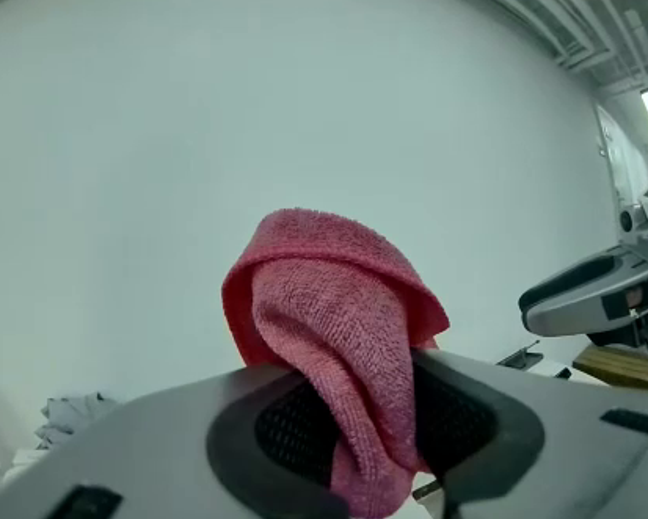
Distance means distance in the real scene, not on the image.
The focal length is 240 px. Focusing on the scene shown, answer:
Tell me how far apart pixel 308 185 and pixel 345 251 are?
586mm

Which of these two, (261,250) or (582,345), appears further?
(582,345)

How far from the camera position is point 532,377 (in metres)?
0.056

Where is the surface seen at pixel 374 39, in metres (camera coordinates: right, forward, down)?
(0.149, 0.646, -0.807)

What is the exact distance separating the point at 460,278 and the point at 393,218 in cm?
33.7

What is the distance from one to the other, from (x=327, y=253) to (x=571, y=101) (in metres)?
2.377

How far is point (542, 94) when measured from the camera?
850 mm

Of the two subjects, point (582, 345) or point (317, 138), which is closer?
point (317, 138)

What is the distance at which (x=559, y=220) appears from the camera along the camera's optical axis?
88.1 cm

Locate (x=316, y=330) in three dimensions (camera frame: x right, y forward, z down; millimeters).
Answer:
(-3, 83, 25)

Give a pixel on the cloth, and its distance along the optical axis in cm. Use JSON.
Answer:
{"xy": [342, 350], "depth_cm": 7.9}

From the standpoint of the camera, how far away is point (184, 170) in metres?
0.576

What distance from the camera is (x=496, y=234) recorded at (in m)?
0.774

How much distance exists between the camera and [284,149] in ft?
2.036

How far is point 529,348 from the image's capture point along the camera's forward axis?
0.799 meters

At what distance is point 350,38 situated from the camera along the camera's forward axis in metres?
0.631

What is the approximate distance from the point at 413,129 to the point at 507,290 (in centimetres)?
75.7

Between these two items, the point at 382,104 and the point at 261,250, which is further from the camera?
the point at 382,104
